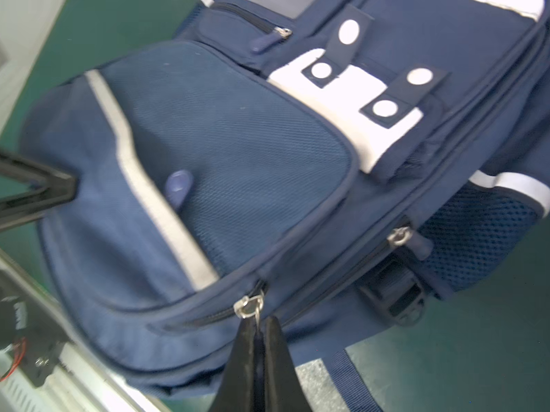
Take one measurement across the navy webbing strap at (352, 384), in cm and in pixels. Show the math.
Actual size ≈ 2.4 cm
Opposite edges: (339, 393), (362, 379)
Size in pixels = √((362 - 339)² + (393 - 379)²) = 27 px
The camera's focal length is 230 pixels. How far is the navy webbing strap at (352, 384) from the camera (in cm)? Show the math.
Distance = focal length · actual size / size in pixels = 230 · 2.4 / 27 = 20.4 cm
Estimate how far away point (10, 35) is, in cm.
43.1
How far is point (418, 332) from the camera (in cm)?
20.1
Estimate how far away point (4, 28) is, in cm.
42.2
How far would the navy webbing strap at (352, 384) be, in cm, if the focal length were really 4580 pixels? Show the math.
Distance = focal length · actual size / size in pixels = 4580 · 2.4 / 27 = 407.1 cm
